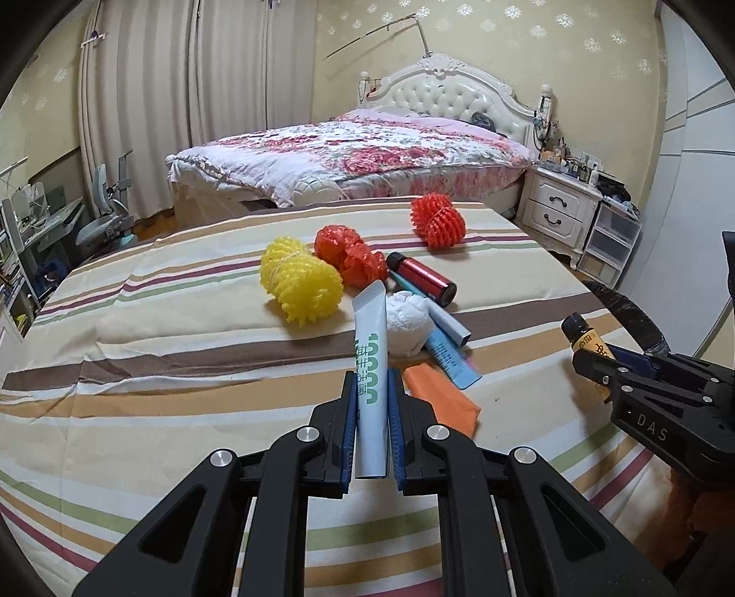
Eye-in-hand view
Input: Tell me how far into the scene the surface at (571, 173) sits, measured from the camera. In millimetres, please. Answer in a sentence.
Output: The range from the camera to the surface at (571, 173) is 1427 millimetres.
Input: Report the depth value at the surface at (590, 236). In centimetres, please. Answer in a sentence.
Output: From the viewpoint of this photo, the surface at (590, 236) is 138.0 centimetres away.
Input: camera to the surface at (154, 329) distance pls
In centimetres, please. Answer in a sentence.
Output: The surface at (154, 329) lies at roughly 20.4 centimetres from the camera.
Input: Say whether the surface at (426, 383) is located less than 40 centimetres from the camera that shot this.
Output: yes
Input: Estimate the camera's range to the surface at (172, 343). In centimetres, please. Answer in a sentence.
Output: The range from the camera to the surface at (172, 343) is 19.3 centimetres.
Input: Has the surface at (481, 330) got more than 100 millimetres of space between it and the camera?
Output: yes
